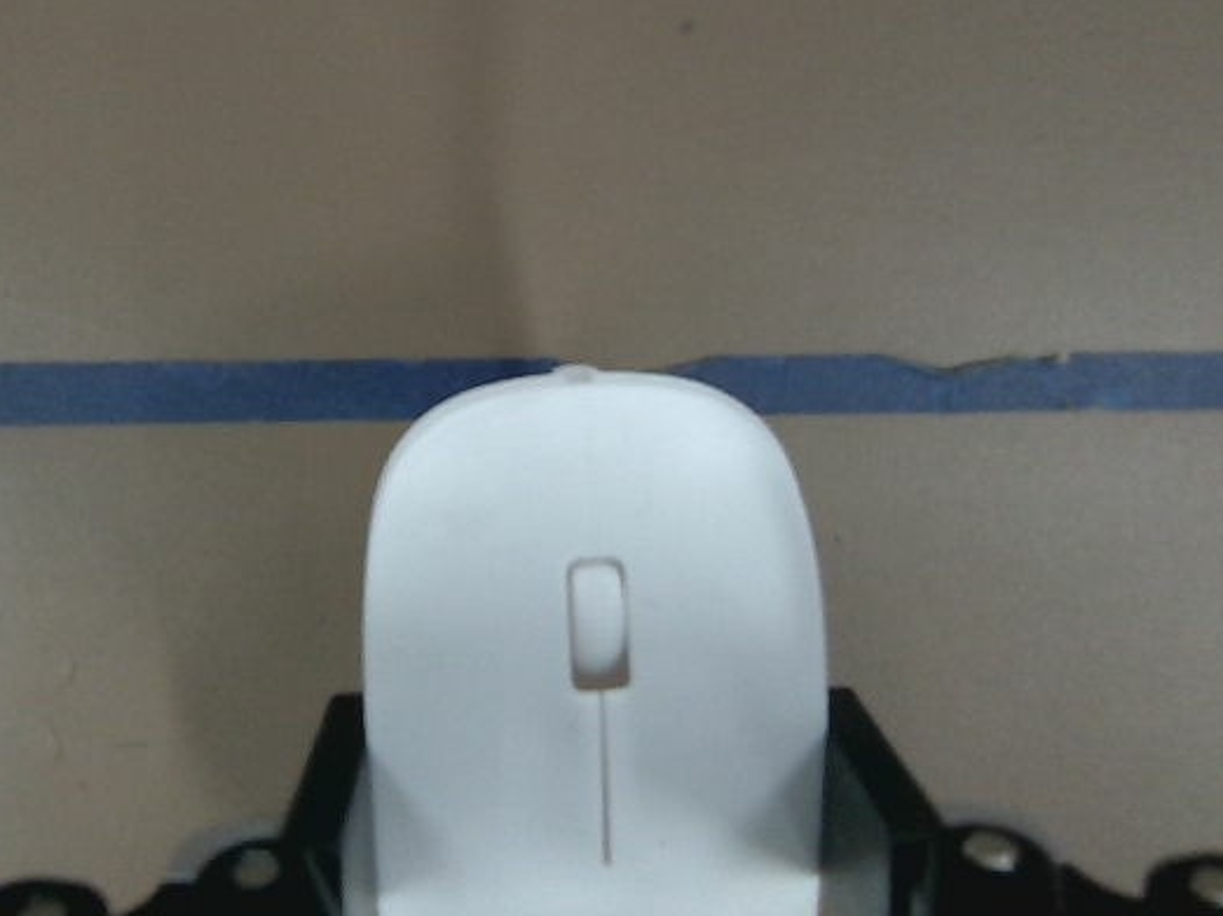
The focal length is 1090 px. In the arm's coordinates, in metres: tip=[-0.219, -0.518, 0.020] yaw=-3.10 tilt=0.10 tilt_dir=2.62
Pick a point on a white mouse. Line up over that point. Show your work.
White mouse: at (593, 640)
Where the gripper would land: (588, 745)
Gap right in the picture ≈ -0.002 m
Gap up in the picture ≈ 0.027 m
Picture right, in the arm's axes = (cos(yaw), sin(yaw)) = (cos(-3.10), sin(-3.10)) = (-0.999, -0.042)
Picture up, in the arm's axes = (-sin(yaw), cos(yaw)) = (0.042, -0.999)
Move = gap right * picture right + gap up * picture up = -0.002 * (-0.999, -0.042) + 0.027 * (0.042, -0.999) = (0.003, -0.027) m
New position = tip + move = (-0.219, -0.518) + (0.003, -0.027) = (-0.216, -0.545) m
Length of the move = sqrt(0.003^2 + (-0.027)^2) = 0.027 m
Lined up before moving (within 0.02 m)? 0.027 >= 0.02, so no
